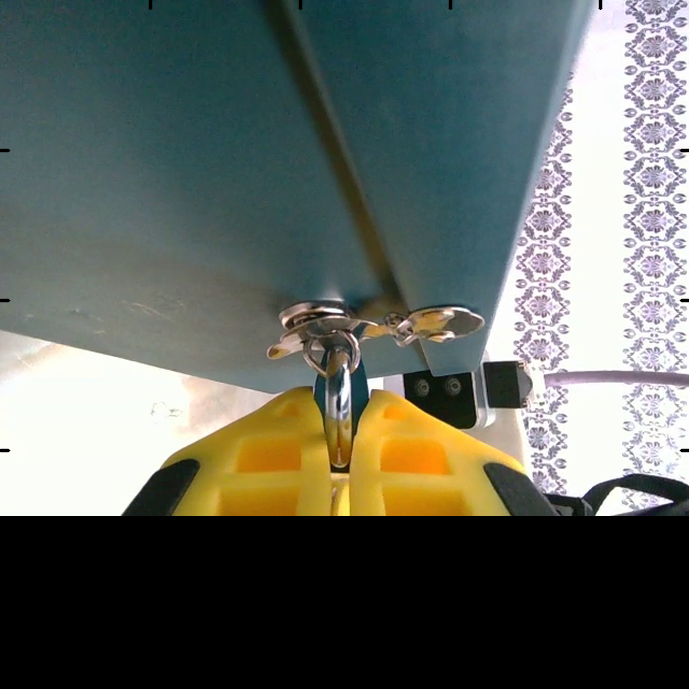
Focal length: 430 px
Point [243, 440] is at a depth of 70 mm.
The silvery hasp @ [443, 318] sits 83 mm from the camera.
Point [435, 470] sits 69 mm from the camera.
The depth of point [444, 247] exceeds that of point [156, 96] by 25 mm.
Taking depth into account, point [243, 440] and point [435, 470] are 32 mm apart.
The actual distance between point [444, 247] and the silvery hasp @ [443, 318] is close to 26 mm.
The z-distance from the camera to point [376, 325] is 86 mm.
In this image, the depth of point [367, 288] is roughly 73 mm.
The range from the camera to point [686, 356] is 531 mm.
